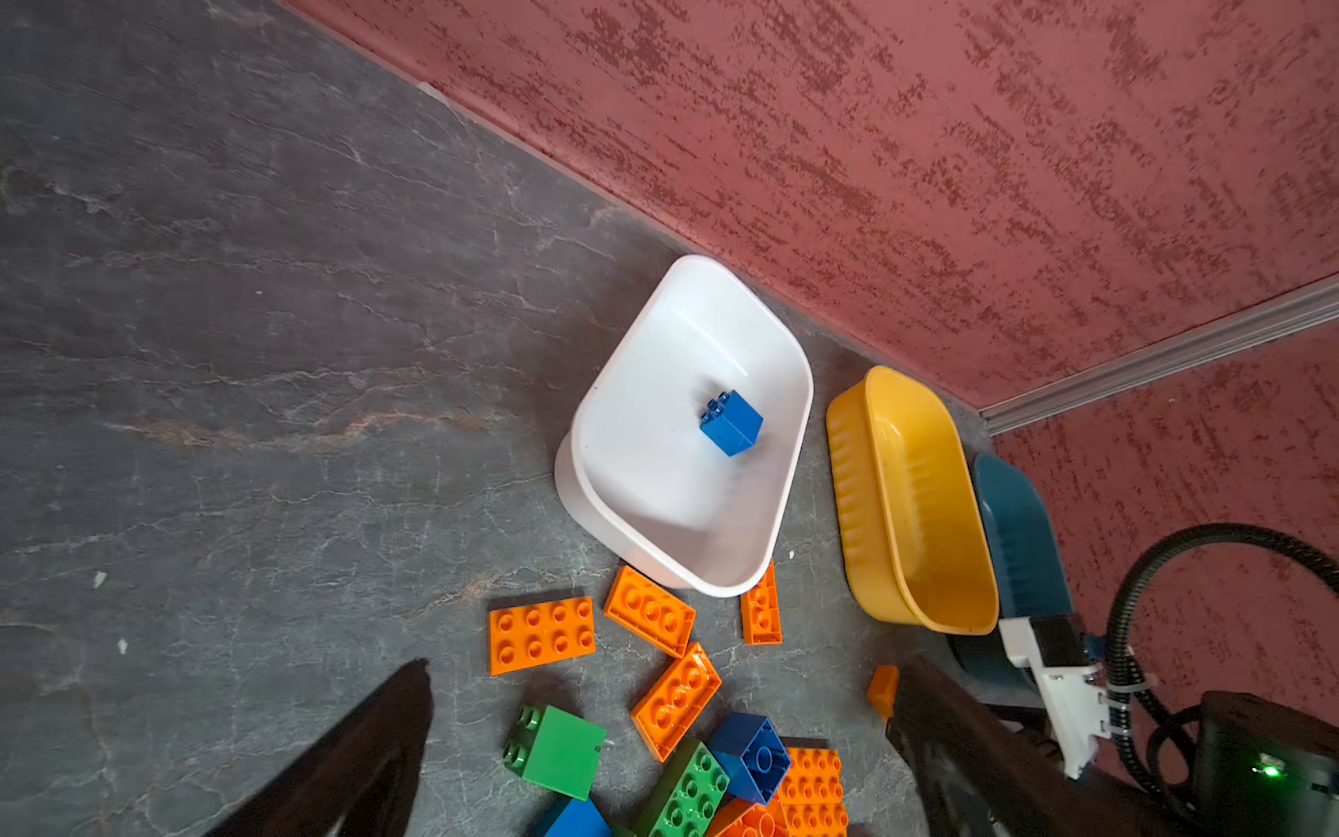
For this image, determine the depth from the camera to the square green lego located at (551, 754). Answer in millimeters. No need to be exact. Maybe 245 millimeters.
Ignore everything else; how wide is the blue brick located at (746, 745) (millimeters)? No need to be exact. Just about 41 millimeters.
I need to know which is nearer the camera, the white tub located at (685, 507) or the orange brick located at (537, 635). I'd say the orange brick.
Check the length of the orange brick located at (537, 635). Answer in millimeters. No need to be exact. I make the orange brick located at (537, 635) about 62 millimeters.
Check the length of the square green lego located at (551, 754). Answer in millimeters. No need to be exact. close to 50 millimeters
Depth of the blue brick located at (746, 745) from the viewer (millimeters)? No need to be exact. Depth: 297 millimeters.
